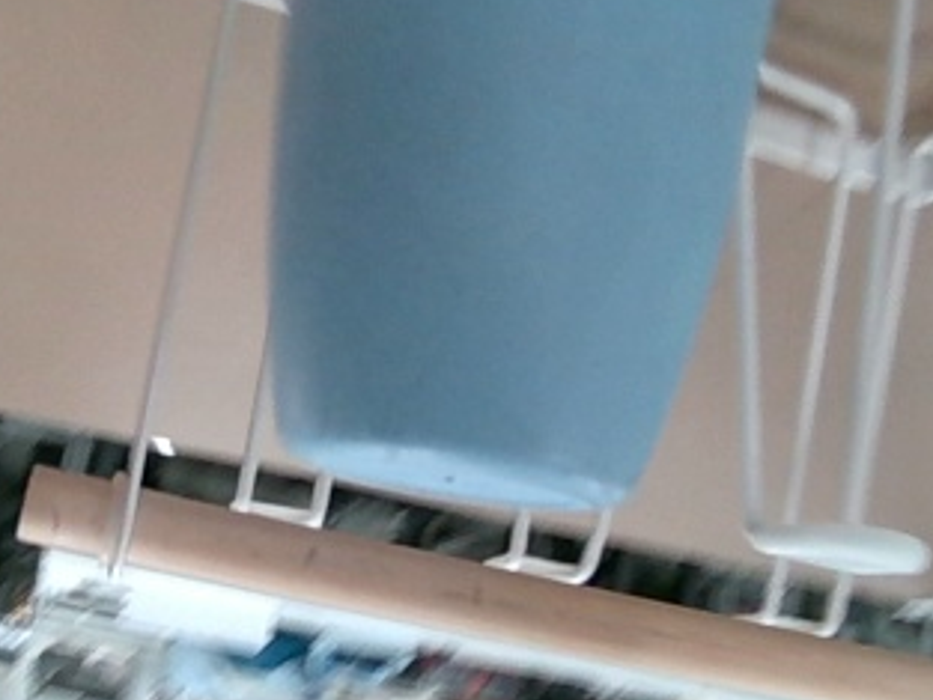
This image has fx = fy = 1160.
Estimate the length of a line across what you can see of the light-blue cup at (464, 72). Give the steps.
Real size ≈ 7.1 cm
Edge pixels: (284, 45), (750, 116)
Size in the image = √((750 - 284)² + (116 - 45)²) = 471 px
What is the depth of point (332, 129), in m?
0.167
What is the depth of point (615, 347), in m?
0.156
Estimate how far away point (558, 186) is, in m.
0.154
